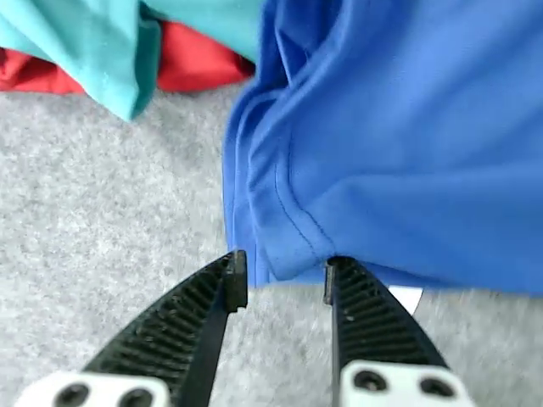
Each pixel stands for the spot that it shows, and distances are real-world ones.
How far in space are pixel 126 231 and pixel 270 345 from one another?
3.44 inches

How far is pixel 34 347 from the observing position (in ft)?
0.662

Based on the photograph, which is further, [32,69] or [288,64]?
[32,69]

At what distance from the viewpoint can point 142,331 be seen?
92 millimetres

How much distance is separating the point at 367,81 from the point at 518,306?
118mm

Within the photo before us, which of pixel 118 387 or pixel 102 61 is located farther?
pixel 102 61

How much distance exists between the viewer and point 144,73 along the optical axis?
0.480 ft

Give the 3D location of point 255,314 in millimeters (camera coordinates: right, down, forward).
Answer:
(-2, 55, 184)

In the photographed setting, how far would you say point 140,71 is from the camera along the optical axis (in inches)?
5.60

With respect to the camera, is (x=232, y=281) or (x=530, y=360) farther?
(x=530, y=360)

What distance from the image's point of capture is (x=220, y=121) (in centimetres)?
16.9

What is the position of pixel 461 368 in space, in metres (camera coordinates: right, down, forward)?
(0.091, 0.077, 0.176)

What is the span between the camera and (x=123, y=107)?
0.130m

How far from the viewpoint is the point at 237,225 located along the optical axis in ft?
0.569

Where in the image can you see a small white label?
[405, 297]

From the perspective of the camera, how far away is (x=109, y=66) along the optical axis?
5.08 inches

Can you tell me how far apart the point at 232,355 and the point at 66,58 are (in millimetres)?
146

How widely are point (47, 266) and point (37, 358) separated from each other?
0.053 m
